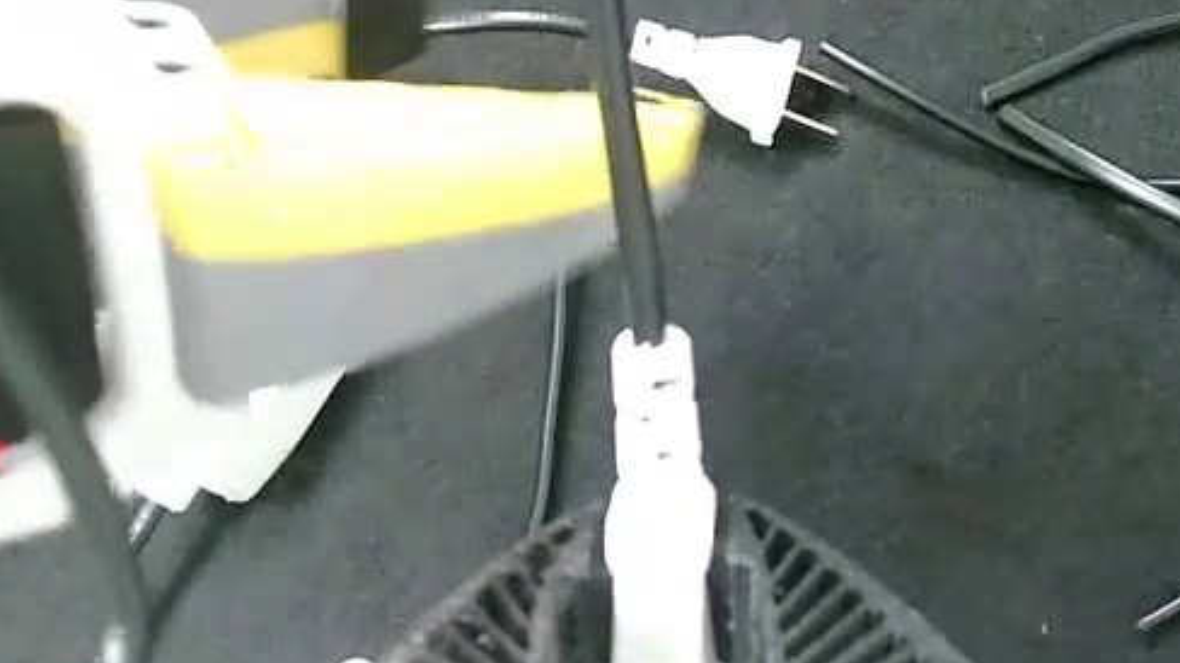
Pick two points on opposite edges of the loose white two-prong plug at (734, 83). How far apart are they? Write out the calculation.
Physical size ≈ 2.0 cm
Endpoints: (729, 123), (741, 34)
Apparent size = √((741 − 729)² + (123 − 34)²) = 90 px
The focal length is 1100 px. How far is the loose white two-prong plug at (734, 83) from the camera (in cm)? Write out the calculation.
Distance from the camera = focal length × physical size ÷ apparent size = 1100 × 2.0 ÷ 90 = 24.4 cm
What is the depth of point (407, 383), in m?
0.253
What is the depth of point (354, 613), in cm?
23.6
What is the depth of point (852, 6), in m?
0.274
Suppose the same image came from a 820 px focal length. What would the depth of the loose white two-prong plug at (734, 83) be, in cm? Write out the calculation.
Distance from the camera = focal length × physical size ÷ apparent size = 820 × 2.0 ÷ 90 = 18.2 cm
